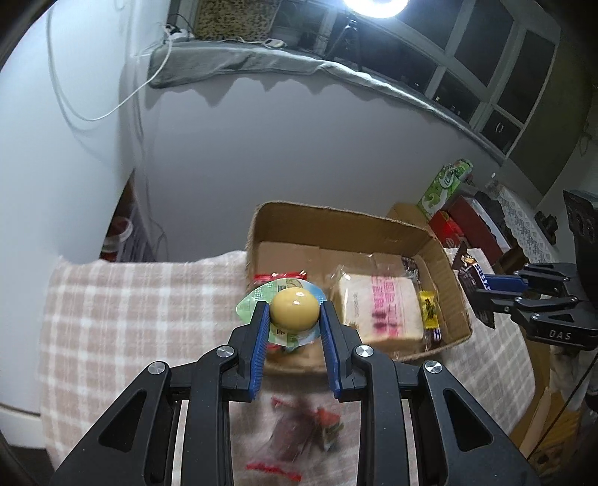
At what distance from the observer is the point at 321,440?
0.142 metres

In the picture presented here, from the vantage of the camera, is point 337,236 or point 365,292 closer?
point 365,292

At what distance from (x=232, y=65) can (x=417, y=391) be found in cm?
58.1

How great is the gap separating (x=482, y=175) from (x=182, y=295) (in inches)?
53.08

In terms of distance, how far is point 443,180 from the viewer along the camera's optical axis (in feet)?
2.599

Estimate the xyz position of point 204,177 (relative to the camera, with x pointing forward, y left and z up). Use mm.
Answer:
(615, 265, 209)

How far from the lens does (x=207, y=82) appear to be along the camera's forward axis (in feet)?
1.317

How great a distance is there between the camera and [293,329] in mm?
113

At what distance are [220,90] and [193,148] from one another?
0.586ft

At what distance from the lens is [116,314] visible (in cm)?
18.1

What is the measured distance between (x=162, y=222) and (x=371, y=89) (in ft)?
2.571

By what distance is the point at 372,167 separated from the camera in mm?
723

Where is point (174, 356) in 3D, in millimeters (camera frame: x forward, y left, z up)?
(180, 114, -103)

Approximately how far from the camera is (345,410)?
185 mm

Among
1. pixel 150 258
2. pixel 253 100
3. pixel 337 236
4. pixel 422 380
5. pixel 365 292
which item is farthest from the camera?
pixel 150 258

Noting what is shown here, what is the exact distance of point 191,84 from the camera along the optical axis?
1.286 feet

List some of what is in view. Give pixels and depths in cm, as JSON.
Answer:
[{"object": "jelly cup", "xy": [294, 311], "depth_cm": 11.2}]

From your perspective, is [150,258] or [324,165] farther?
[150,258]
